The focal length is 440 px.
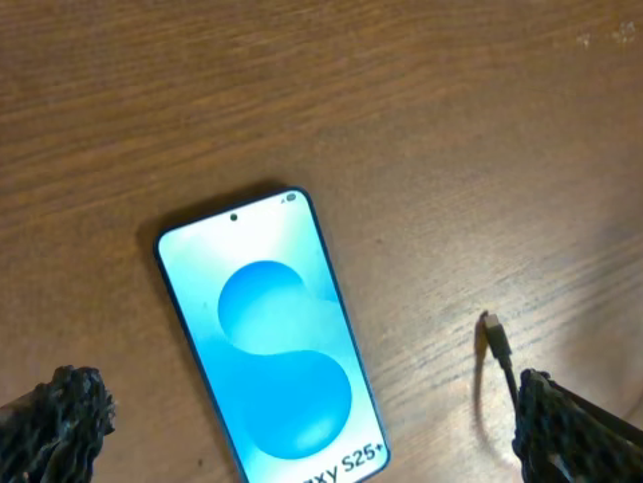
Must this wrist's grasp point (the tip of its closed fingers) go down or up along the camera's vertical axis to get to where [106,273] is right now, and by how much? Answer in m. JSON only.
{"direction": "up", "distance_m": 0.020}

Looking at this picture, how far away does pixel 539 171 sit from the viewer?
27.0cm

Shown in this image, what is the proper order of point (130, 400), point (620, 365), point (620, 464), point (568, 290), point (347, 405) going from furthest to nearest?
point (620, 365), point (568, 290), point (347, 405), point (130, 400), point (620, 464)

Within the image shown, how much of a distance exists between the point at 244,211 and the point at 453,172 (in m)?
0.124

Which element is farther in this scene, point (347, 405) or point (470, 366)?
point (470, 366)

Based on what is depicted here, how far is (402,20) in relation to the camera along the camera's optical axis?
0.766 ft

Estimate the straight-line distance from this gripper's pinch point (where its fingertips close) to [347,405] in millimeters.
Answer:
138

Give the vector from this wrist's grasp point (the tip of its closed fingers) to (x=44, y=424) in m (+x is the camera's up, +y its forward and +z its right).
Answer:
(0.003, -0.022, -0.046)

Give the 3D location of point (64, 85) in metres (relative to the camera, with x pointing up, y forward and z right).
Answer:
(0.066, 0.182, -0.108)

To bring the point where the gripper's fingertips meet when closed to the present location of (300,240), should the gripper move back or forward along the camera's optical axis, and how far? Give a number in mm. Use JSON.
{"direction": "forward", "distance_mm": 115}

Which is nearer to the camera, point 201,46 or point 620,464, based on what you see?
point 620,464

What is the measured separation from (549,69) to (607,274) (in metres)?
0.142

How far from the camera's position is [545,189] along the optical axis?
27.3cm

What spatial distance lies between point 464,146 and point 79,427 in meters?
0.229

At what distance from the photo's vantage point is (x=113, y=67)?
18.8 centimetres

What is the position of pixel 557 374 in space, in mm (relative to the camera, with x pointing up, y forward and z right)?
(-88, 284, 155)

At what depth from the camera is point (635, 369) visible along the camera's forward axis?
1.015 feet

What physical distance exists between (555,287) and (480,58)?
15.0 centimetres

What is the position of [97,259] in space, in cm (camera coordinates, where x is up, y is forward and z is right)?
(-0.8, 18.9, -9.8)

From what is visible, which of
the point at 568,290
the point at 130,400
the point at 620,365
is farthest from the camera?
the point at 620,365

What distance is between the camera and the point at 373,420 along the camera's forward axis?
0.751ft

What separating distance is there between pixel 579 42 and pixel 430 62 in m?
0.114

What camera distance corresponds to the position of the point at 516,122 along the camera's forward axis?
26.2 cm

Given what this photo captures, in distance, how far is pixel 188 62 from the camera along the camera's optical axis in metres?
0.198

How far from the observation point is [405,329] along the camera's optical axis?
243mm

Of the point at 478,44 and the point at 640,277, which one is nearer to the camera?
the point at 478,44

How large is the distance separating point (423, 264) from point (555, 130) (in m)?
0.125
